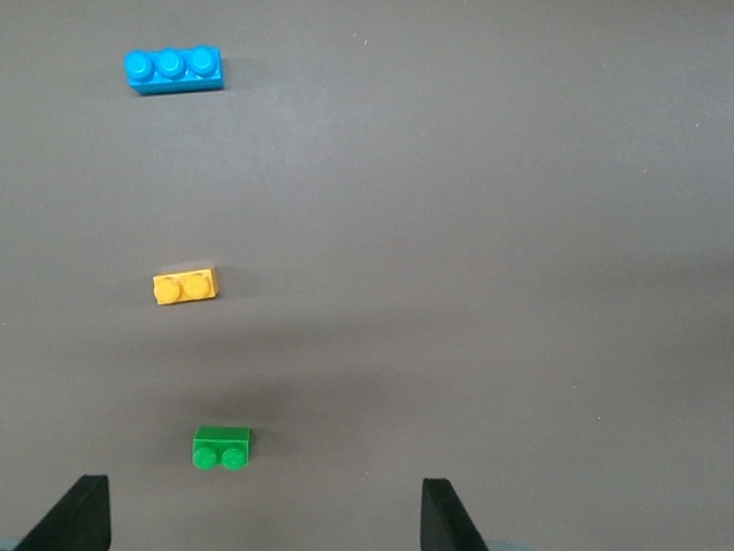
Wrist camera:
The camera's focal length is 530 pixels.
how much do we shift the wrist sideways to center the fingers on the yellow block located at (x=195, y=284)
In inches, please. Round it. Answer in JSON. Count right as positive.

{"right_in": -4}

How far should I advance the hand so its fingertips are level with the yellow block located at (x=195, y=284) (inches)? Round it. Answer in JSON.

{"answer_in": 16}

